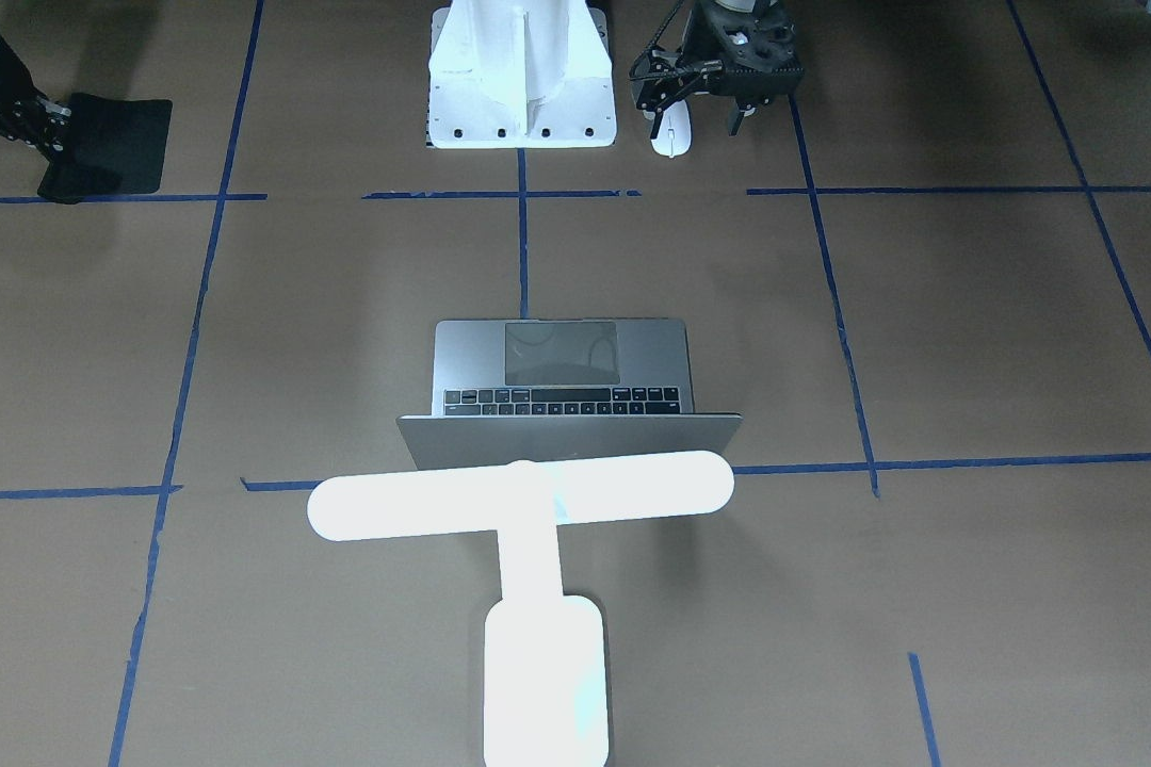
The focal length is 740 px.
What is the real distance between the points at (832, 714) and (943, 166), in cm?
76.9
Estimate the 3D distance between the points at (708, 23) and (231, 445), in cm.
66.7
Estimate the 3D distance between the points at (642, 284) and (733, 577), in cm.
38.1
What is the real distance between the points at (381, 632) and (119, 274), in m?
0.565
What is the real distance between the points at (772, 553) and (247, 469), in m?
0.591
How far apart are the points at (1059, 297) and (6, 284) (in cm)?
134.2
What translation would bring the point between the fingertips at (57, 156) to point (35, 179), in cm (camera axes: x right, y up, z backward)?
-3.2, -2.9, -0.6
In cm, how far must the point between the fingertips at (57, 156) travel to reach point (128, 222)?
13.0
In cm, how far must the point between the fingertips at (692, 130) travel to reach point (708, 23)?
14.9
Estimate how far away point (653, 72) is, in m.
0.701
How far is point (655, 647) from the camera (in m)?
0.766
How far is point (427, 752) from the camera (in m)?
0.721
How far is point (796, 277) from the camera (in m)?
0.964
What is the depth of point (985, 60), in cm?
113.9
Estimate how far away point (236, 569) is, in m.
0.782
